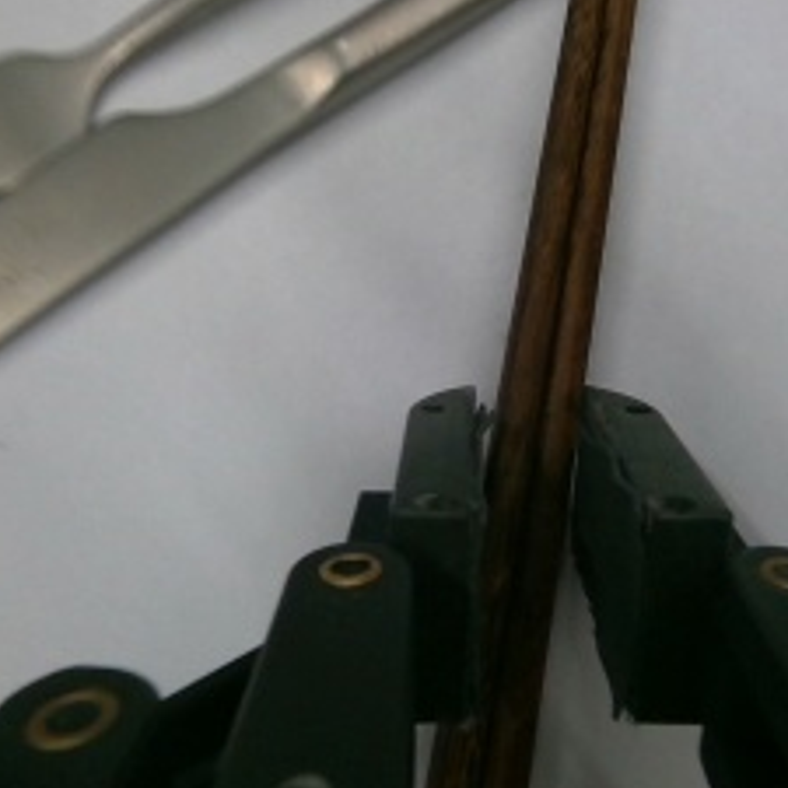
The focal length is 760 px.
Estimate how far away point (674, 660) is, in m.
0.071
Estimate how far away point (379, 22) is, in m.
0.128
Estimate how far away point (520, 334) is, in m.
0.099
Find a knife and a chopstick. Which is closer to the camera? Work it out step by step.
Knife: pixel (134, 173), depth: about 12.0 cm
Chopstick: pixel (485, 747), depth: about 8.9 cm
Depths: 8.9 < 12.0
Closer: chopstick
